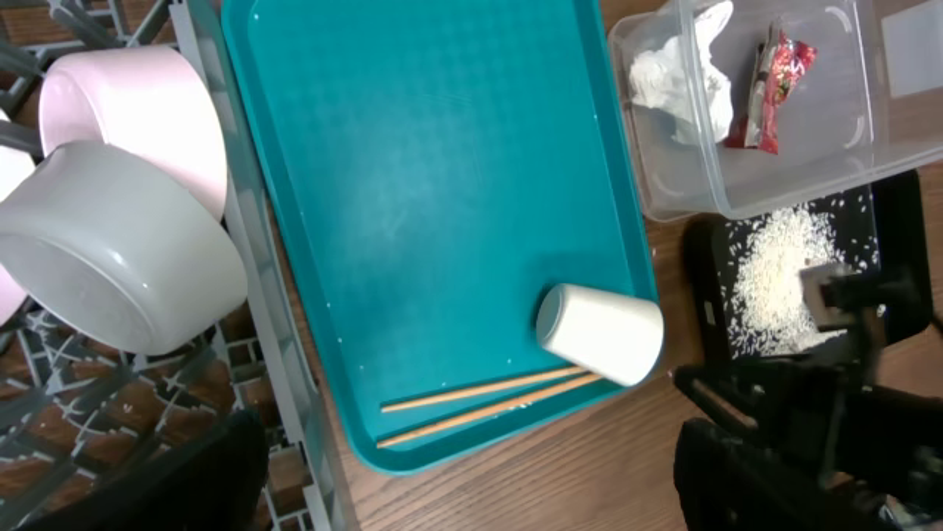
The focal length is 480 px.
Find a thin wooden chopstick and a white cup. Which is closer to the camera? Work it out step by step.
Thin wooden chopstick: at (575, 384), depth ≈ 44.5 cm
White cup: at (600, 326), depth ≈ 38.1 cm
Comparison: 38.1 < 44.5
Answer: white cup
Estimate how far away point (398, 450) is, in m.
0.405
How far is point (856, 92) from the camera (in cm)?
51.3
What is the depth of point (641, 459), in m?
0.479
